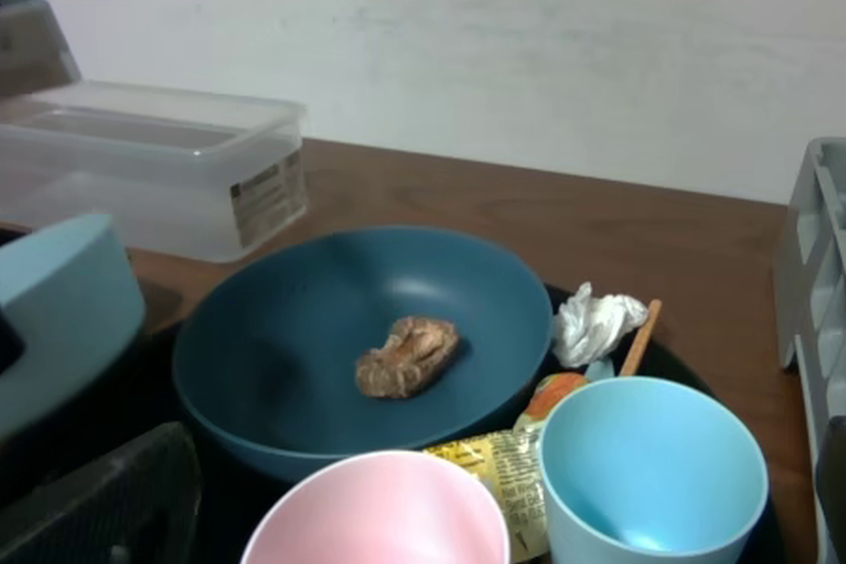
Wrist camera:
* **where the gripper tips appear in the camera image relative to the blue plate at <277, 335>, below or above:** below
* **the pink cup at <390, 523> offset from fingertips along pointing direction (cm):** 8
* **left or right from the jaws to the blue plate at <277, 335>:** left
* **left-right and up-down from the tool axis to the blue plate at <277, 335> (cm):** left by 14 / down by 13
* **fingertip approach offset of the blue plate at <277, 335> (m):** 0.25
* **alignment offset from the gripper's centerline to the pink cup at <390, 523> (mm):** left by 42 / down by 104
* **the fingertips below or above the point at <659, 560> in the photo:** above
